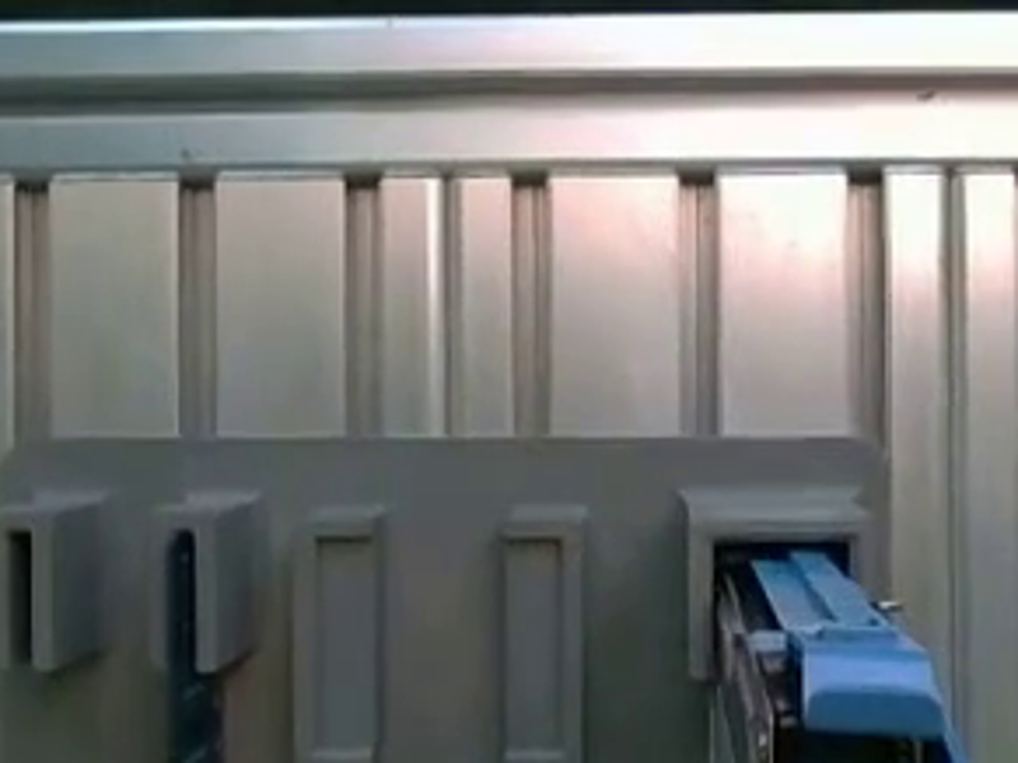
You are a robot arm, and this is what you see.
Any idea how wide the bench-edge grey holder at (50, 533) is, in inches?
About 0.8 in.
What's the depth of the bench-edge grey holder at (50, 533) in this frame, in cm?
About 29.7 cm.
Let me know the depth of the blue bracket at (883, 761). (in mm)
About 172 mm.
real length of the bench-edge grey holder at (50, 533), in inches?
About 1.5 in.
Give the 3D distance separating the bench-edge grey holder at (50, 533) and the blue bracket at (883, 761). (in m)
About 0.204 m.
